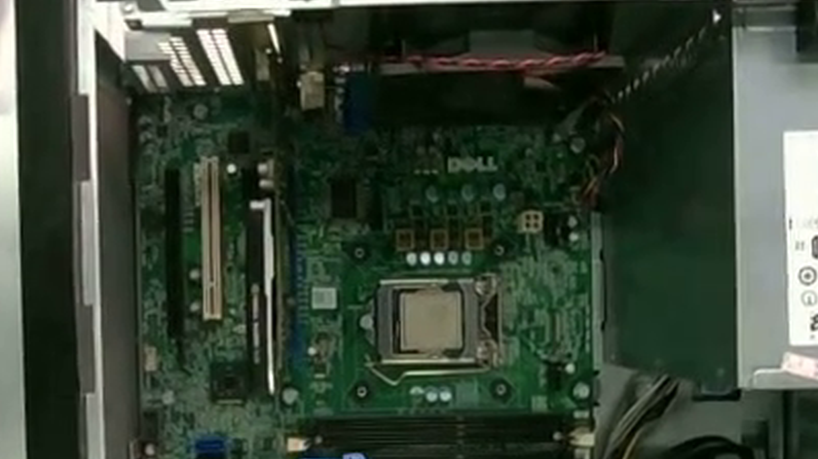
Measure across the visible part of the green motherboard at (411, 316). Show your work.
Real size ≈ 24.4 cm
Opposite edges: (140, 299), (593, 329)
Size in pixels = √((593 - 140)² + (329 - 299)²) = 454 px
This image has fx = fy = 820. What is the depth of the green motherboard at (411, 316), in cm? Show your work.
Distance from the camera = focal length · real size / size in pixels = 820 · 24.4 / 454 = 44.1 cm
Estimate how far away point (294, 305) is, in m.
0.417
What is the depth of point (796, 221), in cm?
29.2
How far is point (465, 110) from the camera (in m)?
0.353
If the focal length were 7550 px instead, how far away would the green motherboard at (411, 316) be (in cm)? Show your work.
Distance from the camera = focal length · real size / size in pixels = 7550 · 24.4 / 454 = 405.8 cm
